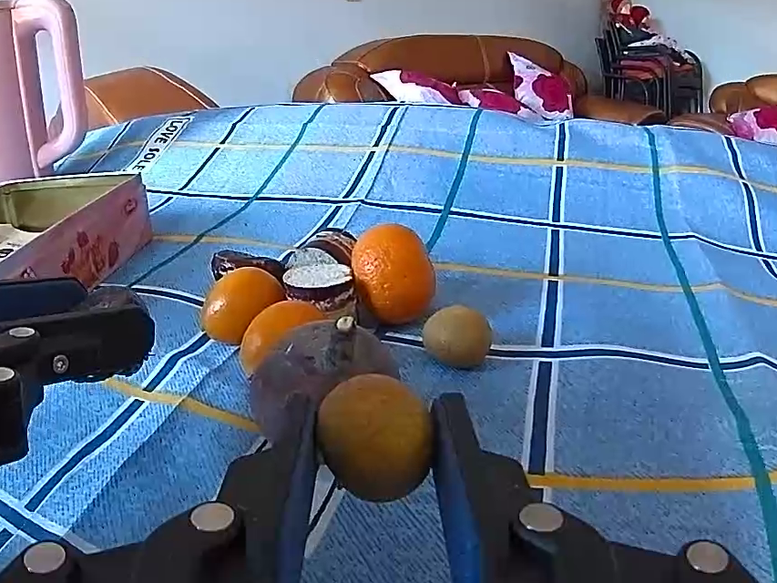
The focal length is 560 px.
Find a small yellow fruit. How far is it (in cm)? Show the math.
Pixel: (455, 334)
Edges: (425, 324), (489, 347)
Size in the image = sqrt((489 - 425)**2 + (347 - 324)**2) = 68 px
True size ~ 2.8 cm
Distance from the camera = focal length * true size / size in the image = 560 * 2.8 / 68 = 23.1 cm
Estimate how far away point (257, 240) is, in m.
0.37
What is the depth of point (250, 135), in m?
0.52
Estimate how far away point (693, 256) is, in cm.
31.3
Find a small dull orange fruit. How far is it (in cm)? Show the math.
Pixel: (390, 264)
Edges: (377, 225), (409, 321)
Size in the image = sqrt((409 - 377)**2 + (321 - 225)**2) = 101 px
True size ~ 4.7 cm
Distance from the camera = focal length * true size / size in the image = 560 * 4.7 / 101 = 26.1 cm
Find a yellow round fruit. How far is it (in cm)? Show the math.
Pixel: (374, 428)
Edges: (342, 382), (411, 490)
Size in the image = sqrt((411 - 342)**2 + (490 - 382)**2) = 128 px
True size ~ 2.6 cm
Distance from the camera = focal length * true size / size in the image = 560 * 2.6 / 128 = 11.4 cm
